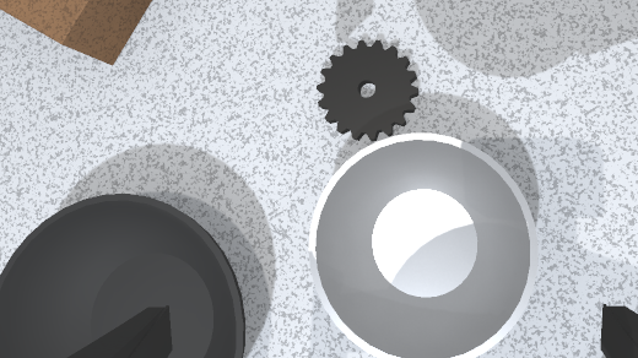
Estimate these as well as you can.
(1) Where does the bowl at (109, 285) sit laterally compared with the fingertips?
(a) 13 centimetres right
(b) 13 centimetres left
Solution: (b)
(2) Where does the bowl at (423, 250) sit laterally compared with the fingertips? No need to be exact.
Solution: 2 centimetres right
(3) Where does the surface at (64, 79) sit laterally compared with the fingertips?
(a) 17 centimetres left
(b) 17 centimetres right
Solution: (a)
